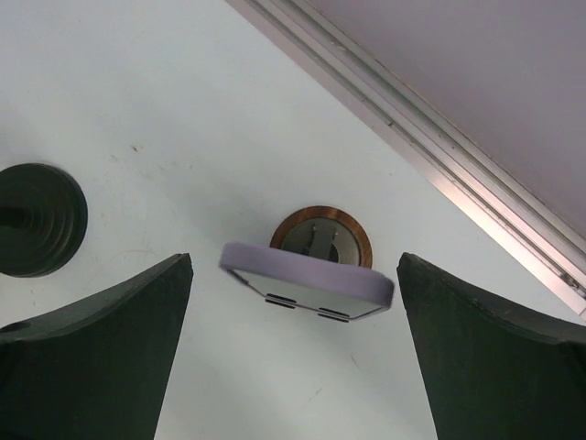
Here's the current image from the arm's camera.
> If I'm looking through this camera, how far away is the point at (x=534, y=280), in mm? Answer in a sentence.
The depth is 316 millimeters.
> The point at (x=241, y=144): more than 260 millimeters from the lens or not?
Yep.
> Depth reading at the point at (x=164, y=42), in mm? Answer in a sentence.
I'd estimate 369 millimeters.
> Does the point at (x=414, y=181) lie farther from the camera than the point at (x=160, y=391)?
Yep.
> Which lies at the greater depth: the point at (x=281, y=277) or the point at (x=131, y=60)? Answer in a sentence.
The point at (x=131, y=60) is more distant.
